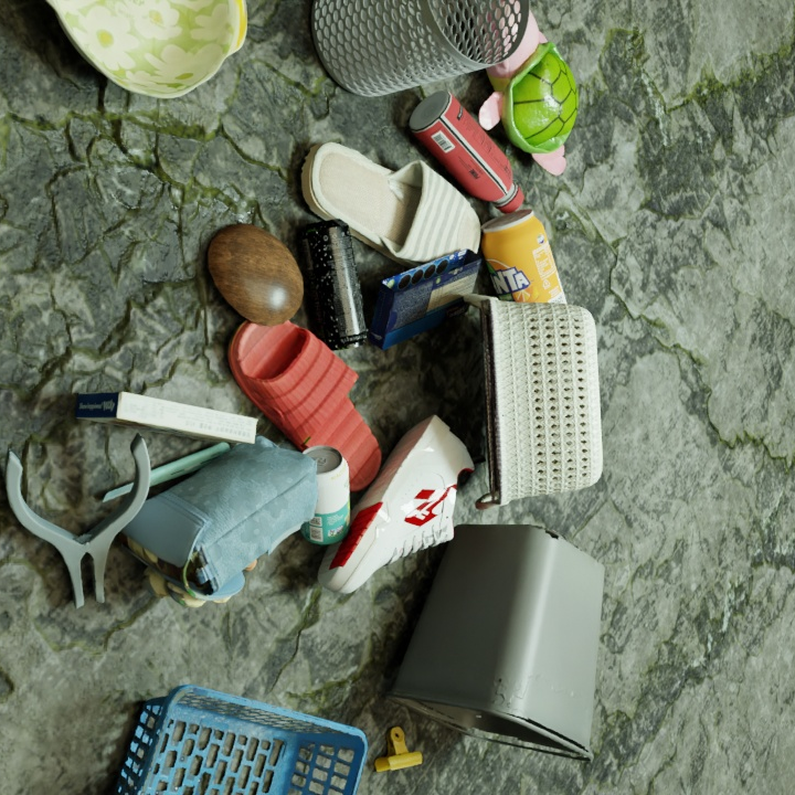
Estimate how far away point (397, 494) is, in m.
1.077
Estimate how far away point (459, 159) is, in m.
1.188
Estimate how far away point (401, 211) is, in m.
1.128
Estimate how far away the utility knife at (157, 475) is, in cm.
98.7
